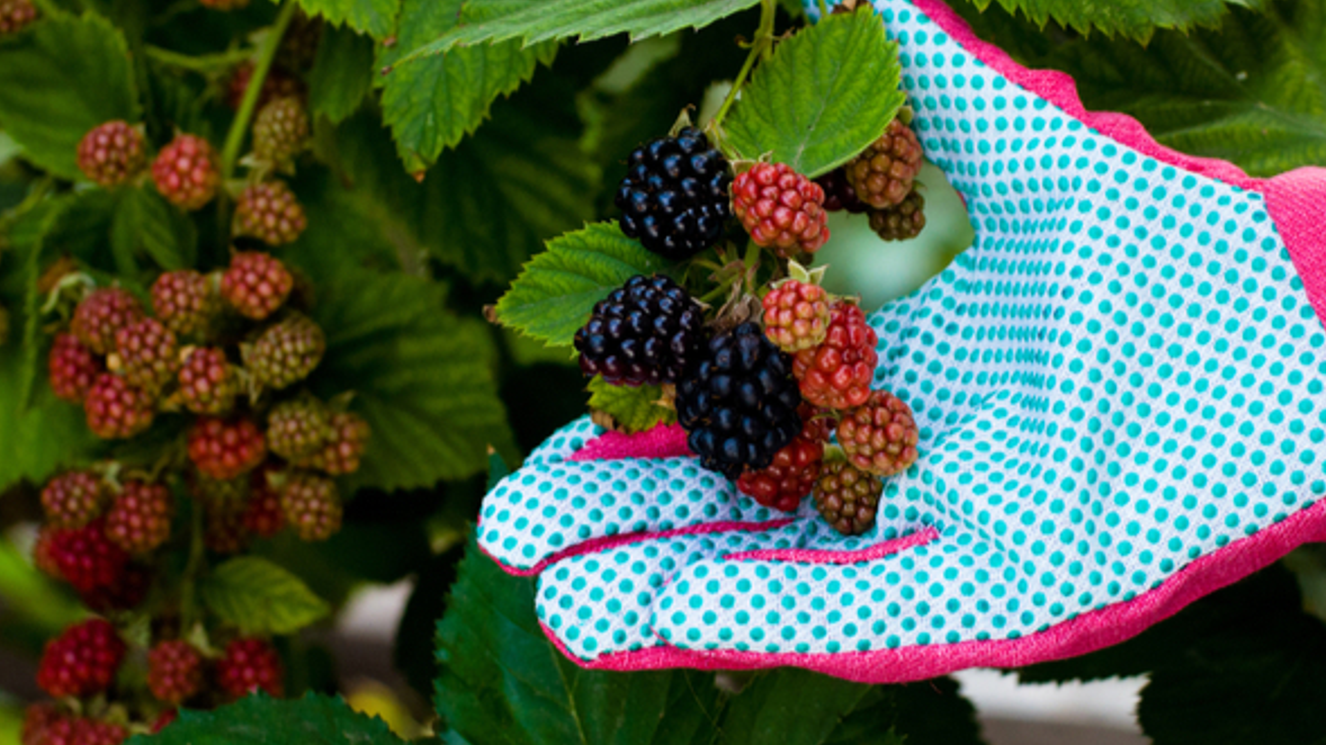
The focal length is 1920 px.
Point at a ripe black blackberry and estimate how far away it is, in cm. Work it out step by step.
Position in the image: (739, 401)
Opposite edges: (730, 478), (750, 322)
Apparent size = sqrt((750 - 730)**2 + (478 - 322)**2) = 157 px
Actual size ~ 2.6 cm
Depth = focal length * actual size / apparent size = 1920 * 2.6 / 157 = 31.8 cm
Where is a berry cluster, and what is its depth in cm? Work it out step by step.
Position in the image: (762, 322)
Opposite edges: (690, 129), (843, 530)
Apparent size = sqrt((843 - 690)**2 + (530 - 129)**2) = 429 px
Actual size ~ 7.2 cm
Depth = focal length * actual size / apparent size = 1920 * 7.2 / 429 = 32.2 cm
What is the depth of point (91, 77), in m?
0.421
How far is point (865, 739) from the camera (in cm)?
37.7
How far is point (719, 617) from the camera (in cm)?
32.7
